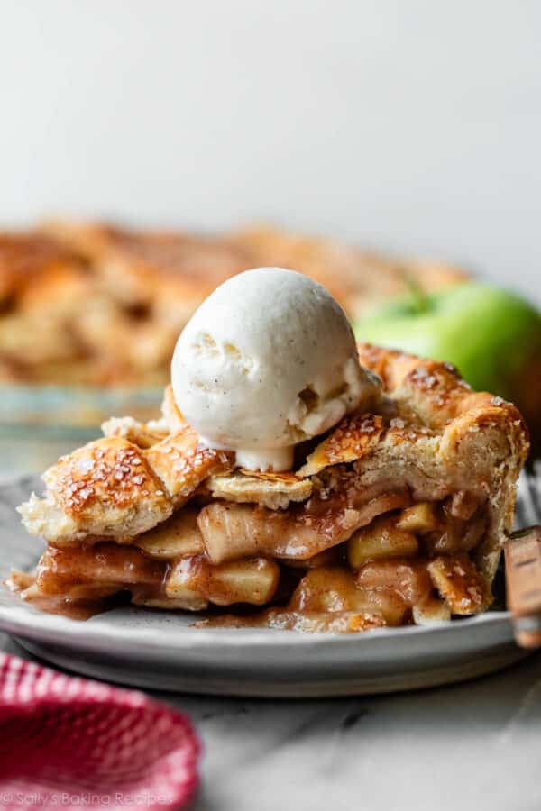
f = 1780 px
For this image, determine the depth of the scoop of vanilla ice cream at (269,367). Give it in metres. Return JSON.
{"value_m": 0.433}
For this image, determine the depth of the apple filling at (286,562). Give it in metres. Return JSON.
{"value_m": 0.439}
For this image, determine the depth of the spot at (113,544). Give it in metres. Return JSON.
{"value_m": 0.443}
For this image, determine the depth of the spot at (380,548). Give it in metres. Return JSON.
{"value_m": 0.434}
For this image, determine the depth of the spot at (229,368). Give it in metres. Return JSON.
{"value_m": 0.435}
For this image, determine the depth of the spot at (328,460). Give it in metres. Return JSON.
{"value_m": 0.431}
